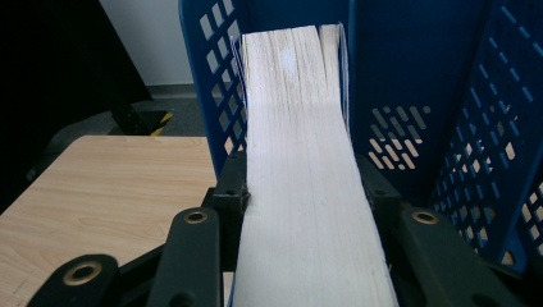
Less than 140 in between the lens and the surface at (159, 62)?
yes
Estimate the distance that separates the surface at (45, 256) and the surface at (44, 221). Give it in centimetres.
7.0 cm
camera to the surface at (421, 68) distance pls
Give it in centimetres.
21.4 cm
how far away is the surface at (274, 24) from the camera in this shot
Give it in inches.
8.5 in
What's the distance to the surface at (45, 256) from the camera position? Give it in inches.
15.0 in
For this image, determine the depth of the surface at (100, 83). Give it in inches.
54.1 in
